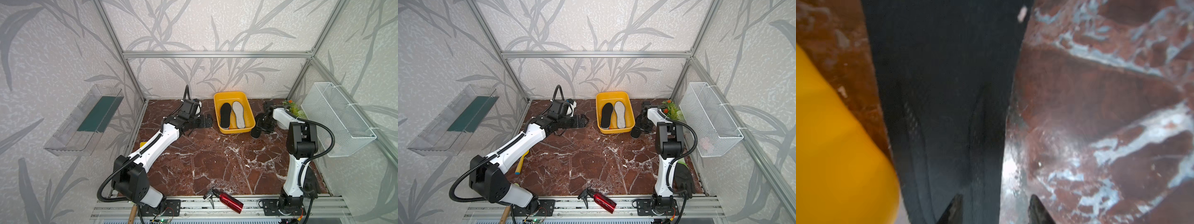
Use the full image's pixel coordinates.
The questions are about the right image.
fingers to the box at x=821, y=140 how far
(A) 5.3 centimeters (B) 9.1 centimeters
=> (B)
